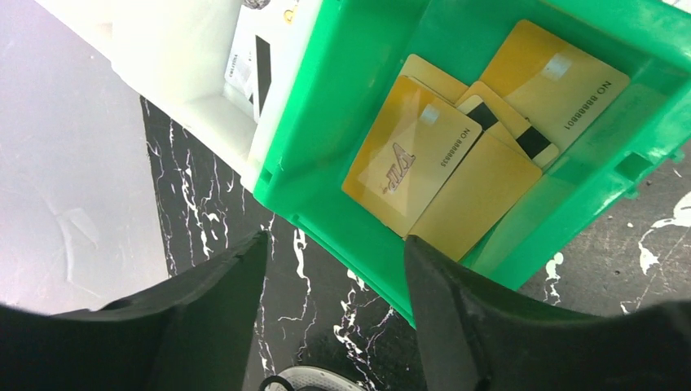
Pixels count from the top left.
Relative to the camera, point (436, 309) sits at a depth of 10.1 centimetres.
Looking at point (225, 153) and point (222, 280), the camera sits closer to point (222, 280).
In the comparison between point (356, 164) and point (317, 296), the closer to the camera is point (356, 164).
